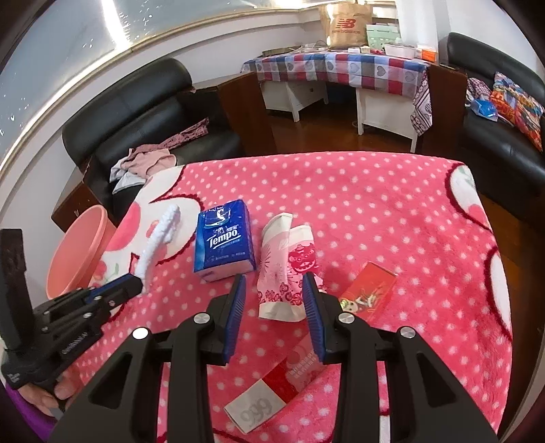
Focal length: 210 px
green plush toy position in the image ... no green plush toy in this image
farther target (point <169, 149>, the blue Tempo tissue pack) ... point <169, 149>
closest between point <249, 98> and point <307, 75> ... point <249, 98>
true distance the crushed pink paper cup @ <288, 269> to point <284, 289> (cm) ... 1.4
